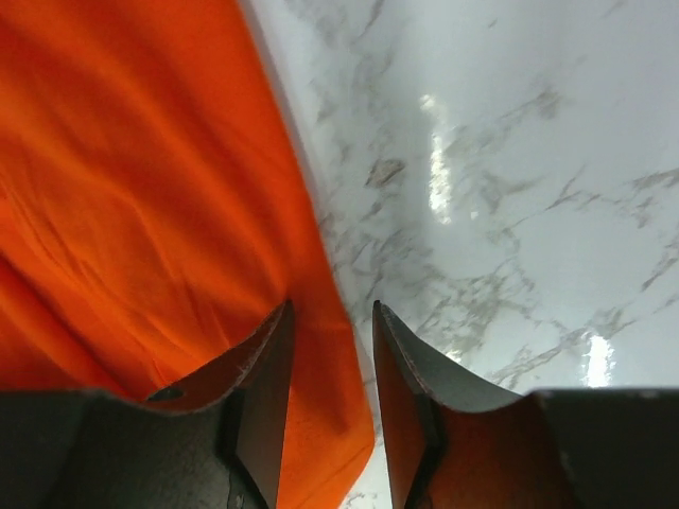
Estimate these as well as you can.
How far is the orange cloth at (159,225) beyond where the jaws currently end, along the gripper axis?
1.5 centimetres.
In order to align with the orange cloth, should the arm translate left or right?
Options: left | right
left
